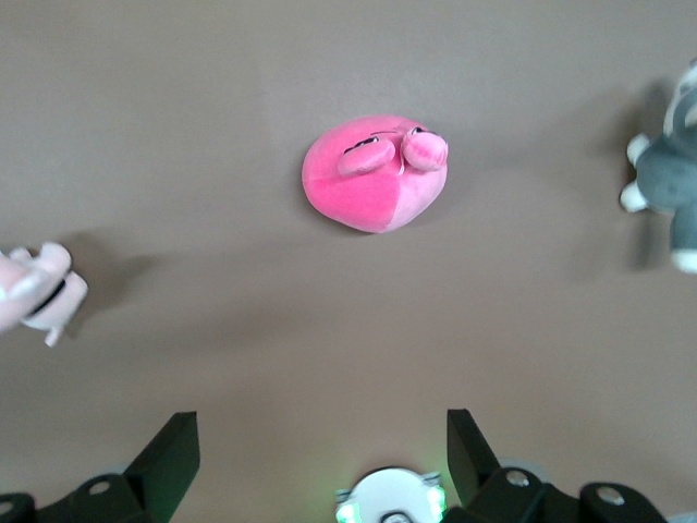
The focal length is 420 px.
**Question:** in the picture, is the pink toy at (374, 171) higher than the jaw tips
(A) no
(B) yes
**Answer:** B

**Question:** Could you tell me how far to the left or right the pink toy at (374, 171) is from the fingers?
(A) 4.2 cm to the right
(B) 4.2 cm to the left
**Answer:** A

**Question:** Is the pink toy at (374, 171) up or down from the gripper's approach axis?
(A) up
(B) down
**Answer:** A

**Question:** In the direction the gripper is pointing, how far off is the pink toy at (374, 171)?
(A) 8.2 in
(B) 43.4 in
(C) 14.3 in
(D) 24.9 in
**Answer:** C

